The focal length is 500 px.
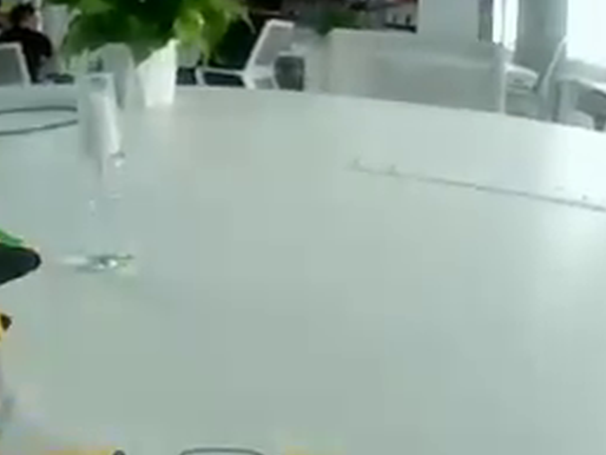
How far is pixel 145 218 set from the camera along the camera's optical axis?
384 mm

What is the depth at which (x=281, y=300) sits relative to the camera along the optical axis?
0.279 metres

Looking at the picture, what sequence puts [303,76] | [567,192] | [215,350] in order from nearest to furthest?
[215,350], [567,192], [303,76]

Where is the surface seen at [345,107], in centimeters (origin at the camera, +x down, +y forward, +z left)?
(-23.1, 95.0, -8.6)

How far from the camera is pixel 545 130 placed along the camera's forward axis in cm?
87.4

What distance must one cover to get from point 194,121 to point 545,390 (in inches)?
26.81

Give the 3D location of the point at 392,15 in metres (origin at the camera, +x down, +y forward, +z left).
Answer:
(-2.288, 5.076, -1.044)

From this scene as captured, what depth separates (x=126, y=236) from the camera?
347 mm

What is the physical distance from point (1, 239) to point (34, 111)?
864 millimetres

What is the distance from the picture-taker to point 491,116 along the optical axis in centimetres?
96.8

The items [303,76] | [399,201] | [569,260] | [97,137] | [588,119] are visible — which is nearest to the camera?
[97,137]

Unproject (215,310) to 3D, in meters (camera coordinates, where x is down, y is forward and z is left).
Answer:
(0.045, 0.266, 0.047)

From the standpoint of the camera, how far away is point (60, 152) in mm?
573

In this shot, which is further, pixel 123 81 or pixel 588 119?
pixel 588 119

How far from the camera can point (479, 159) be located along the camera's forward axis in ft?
2.042

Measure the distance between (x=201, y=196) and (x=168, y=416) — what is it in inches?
10.74

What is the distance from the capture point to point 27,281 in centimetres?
27.1

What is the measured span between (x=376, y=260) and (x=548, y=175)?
36.4cm

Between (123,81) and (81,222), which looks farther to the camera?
(123,81)

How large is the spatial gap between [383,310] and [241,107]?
28.23 inches

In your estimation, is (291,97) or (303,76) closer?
(291,97)

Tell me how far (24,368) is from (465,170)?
19.56 inches

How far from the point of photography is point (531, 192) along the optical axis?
49.9 centimetres
